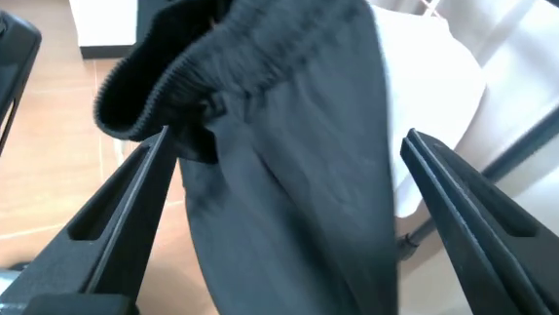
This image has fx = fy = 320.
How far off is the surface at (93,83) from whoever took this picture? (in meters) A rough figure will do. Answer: 1.6
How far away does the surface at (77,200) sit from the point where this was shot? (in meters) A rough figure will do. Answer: 1.2
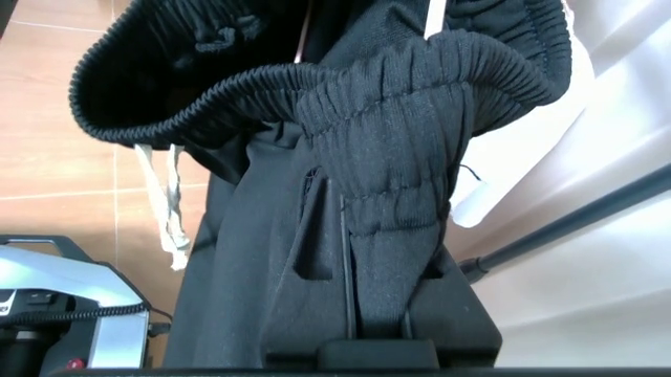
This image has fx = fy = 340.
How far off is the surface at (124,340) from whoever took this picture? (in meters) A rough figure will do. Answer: 0.7
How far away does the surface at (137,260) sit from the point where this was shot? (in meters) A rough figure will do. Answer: 1.0
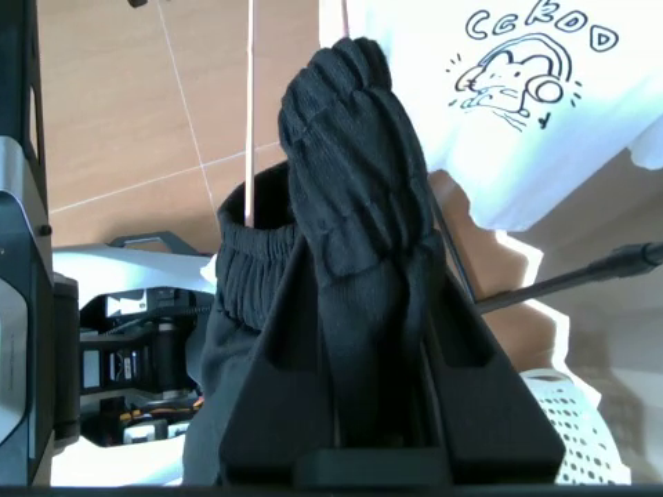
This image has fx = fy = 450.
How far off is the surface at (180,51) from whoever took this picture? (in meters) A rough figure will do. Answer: 1.3
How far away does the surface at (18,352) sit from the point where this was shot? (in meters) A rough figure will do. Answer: 0.3
